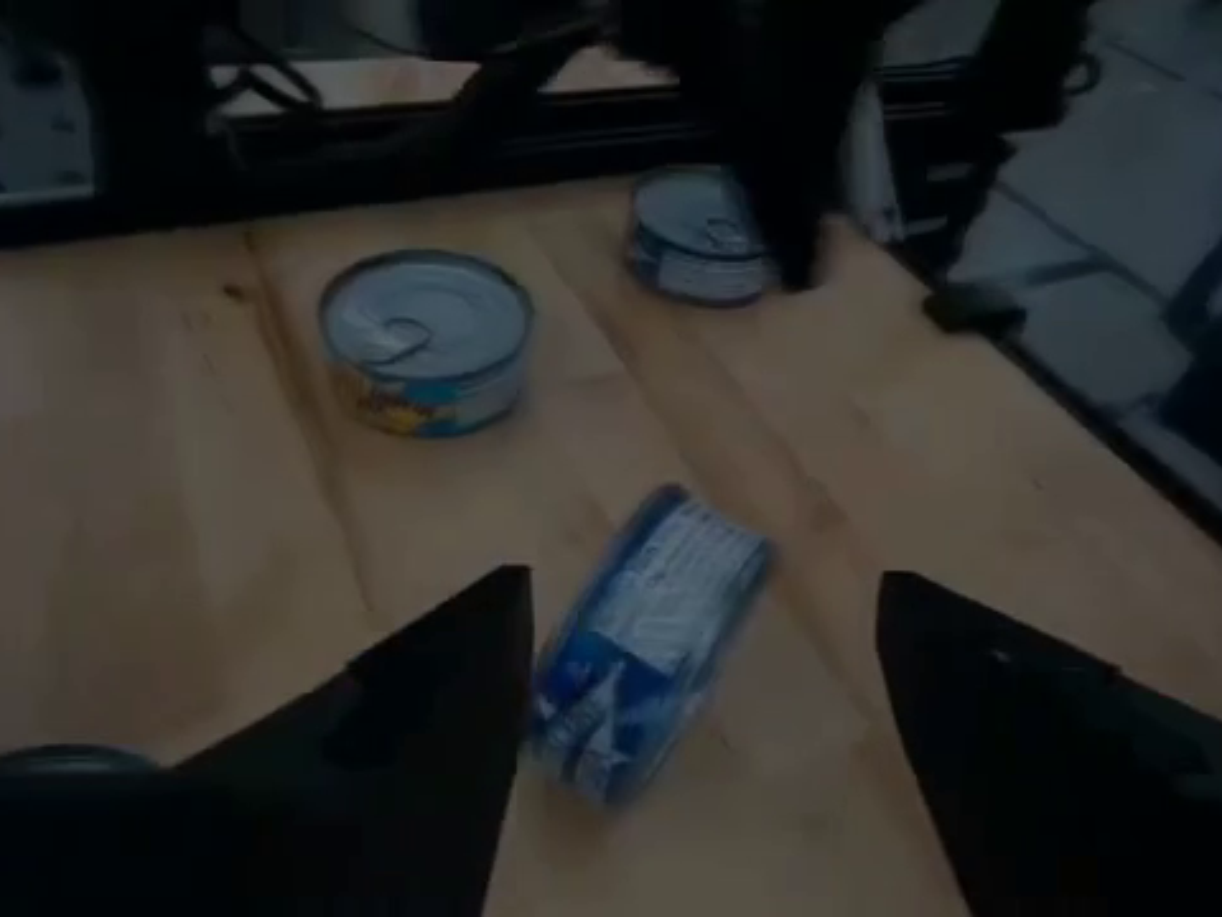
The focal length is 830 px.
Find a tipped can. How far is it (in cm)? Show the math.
Location: (640, 635)
Opposite edges: (558, 775), (724, 518)
Size in the image = √((724 - 558)² + (775 - 518)²) = 306 px
Actual size ≈ 7.5 cm
Depth = focal length × actual size / size in the image = 830 × 7.5 / 306 = 20.3 cm
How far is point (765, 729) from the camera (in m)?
0.263
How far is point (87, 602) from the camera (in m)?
0.261
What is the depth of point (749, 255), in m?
0.404
